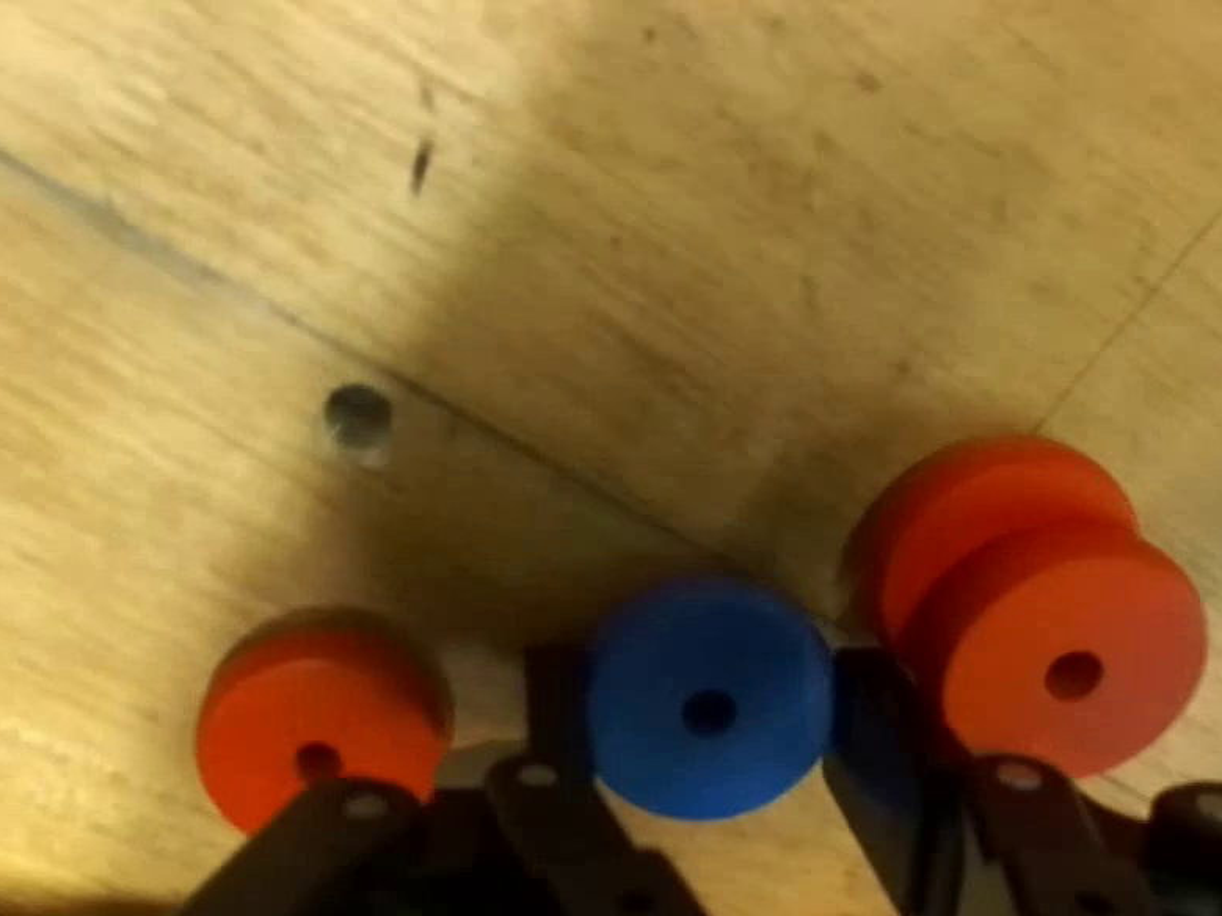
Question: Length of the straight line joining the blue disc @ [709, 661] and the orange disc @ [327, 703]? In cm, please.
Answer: 5.2 cm

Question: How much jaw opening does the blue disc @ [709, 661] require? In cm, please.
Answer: 3.3 cm

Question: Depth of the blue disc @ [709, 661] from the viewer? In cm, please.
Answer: 15.1 cm

